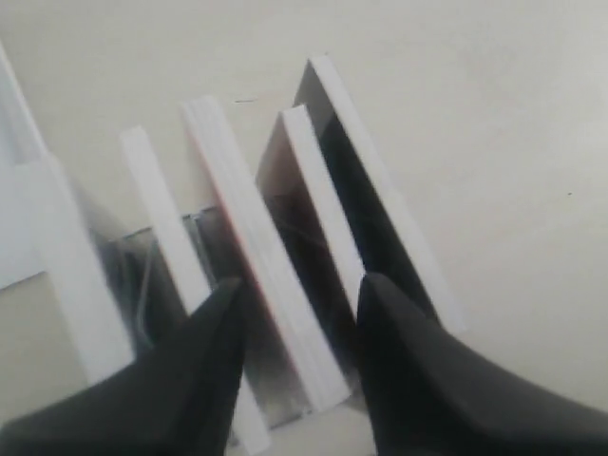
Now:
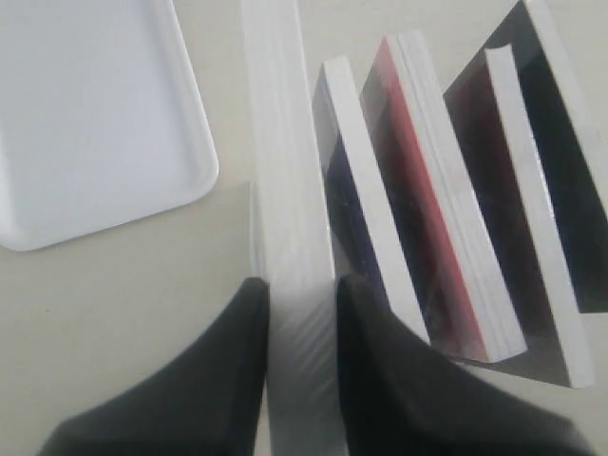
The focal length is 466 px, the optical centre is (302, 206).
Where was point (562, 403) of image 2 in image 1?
hidden
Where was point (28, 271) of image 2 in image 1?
out of view
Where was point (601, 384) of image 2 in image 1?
hidden
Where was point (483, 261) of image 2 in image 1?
[300, 315]
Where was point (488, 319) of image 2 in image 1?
[310, 373]
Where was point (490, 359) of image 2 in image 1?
[315, 414]
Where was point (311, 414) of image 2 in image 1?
out of view
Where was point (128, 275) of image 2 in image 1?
out of view
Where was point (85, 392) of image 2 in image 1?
out of view
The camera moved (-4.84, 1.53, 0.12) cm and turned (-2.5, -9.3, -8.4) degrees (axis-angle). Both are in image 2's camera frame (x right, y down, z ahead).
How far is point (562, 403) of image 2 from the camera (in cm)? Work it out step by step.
In image 1: hidden, so can't triangulate
Depth by eye ≈ 36.7 cm
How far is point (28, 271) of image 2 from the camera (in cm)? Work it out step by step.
In image 1: out of view, so can't triangulate
Depth by eye ≈ 39.8 cm
